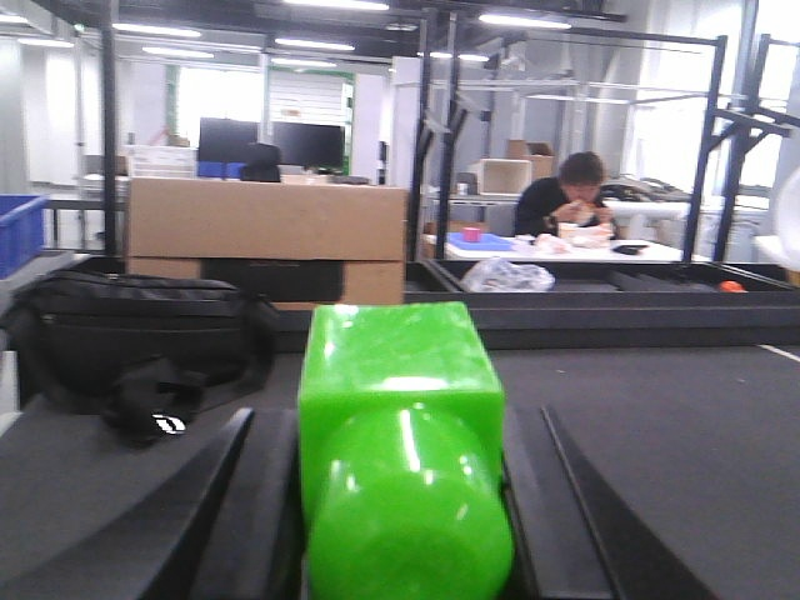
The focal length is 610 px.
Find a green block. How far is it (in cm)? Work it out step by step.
Position in the image: (398, 375)
Edge pixels: (300, 455), (503, 449)
Size in pixels = √((503 − 300)² + (455 − 449)²) = 203 px
Real size ≈ 3.0 cm
Depth = focal length × real size / size in pixels = 610 × 3.0 / 203 = 9.0 cm
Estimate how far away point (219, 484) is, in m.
0.088
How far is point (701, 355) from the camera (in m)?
1.121
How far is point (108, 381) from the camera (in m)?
0.829
